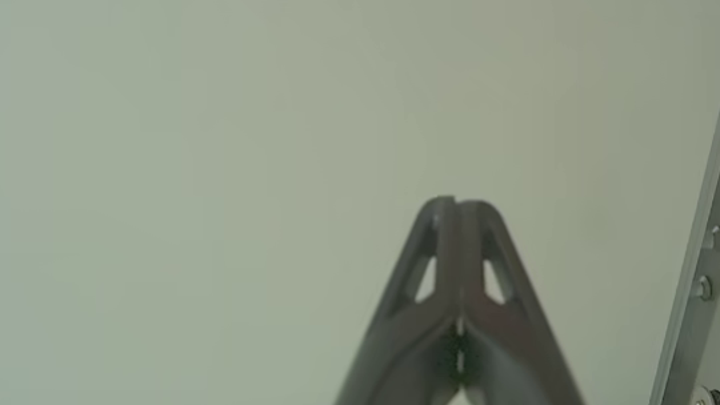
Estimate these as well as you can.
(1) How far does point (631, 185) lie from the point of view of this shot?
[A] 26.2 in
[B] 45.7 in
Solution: [A]
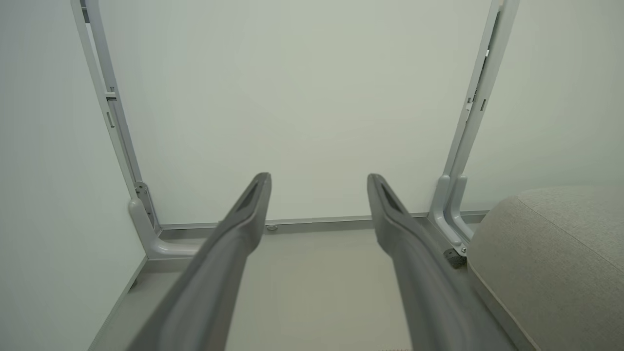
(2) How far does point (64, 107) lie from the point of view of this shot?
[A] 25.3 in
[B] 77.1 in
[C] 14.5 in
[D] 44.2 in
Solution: [C]
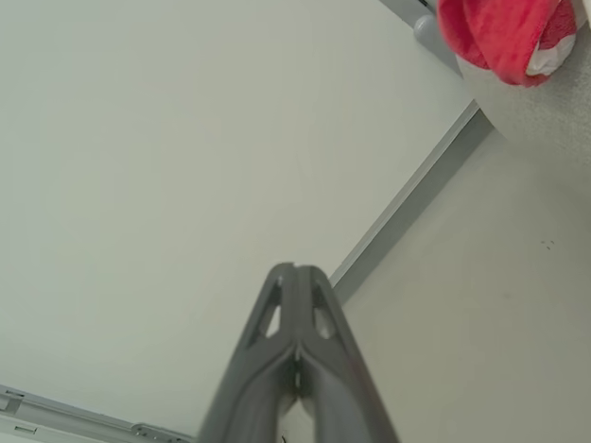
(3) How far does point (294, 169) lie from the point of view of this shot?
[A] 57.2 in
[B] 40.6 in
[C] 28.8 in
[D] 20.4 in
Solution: [C]
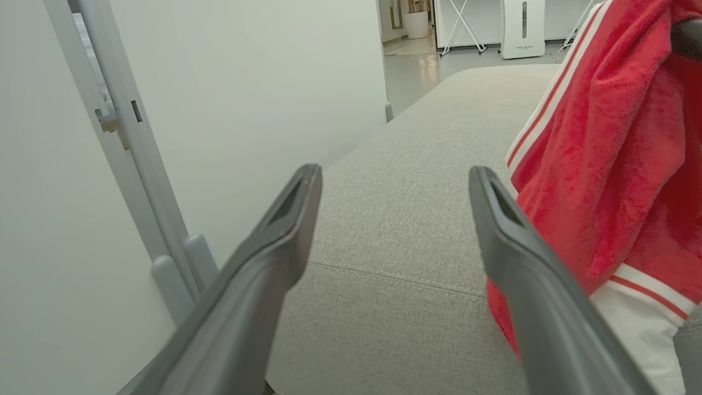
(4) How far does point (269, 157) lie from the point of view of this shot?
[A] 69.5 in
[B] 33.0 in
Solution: [B]
